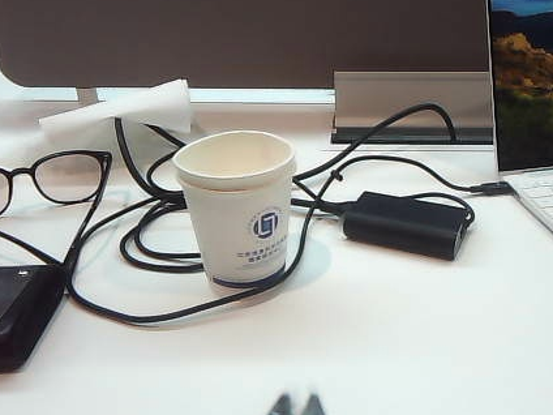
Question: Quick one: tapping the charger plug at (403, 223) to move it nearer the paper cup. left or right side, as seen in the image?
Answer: right

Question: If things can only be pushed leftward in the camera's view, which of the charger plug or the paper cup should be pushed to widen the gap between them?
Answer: the paper cup

